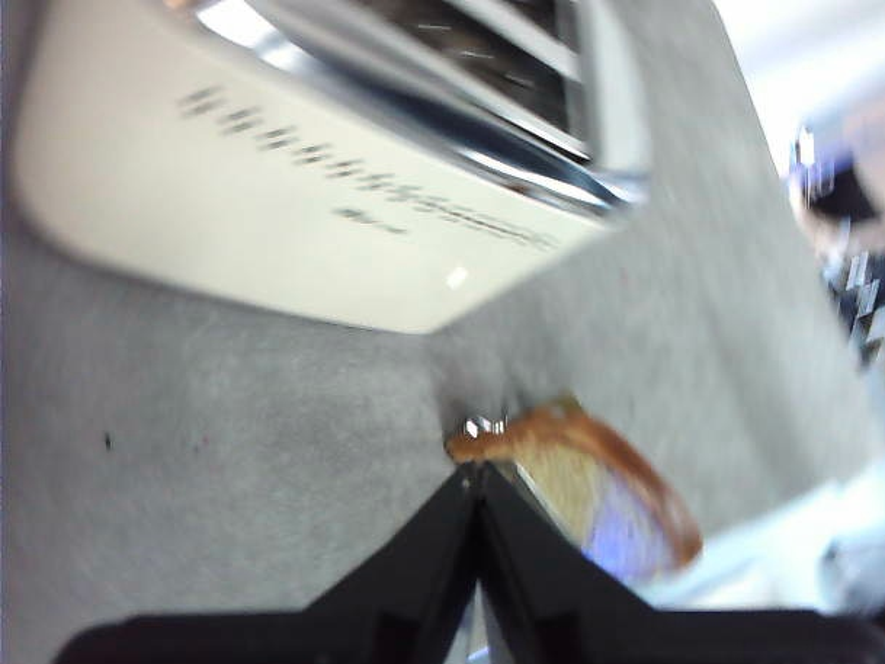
The toaster at (291, 188): offset from the fingertips, in the hand frame, in inches? left by 2.8 inches, up by 1.6 inches, forward by 5.9 inches
Measure the gap from the fingertips to the bread at (602, 487). (in inches) approx. 11.8 inches
